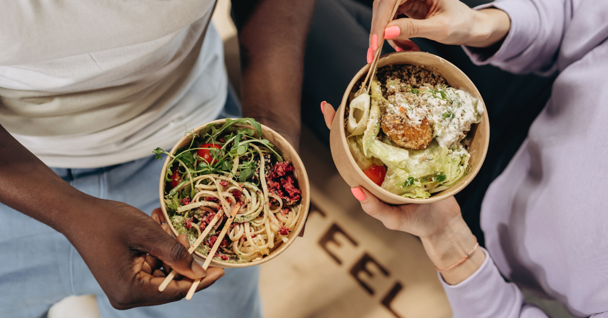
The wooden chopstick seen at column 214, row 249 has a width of 0.5 cm.
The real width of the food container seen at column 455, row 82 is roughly 14.6 cm.
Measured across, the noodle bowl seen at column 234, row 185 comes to 14.3 cm.
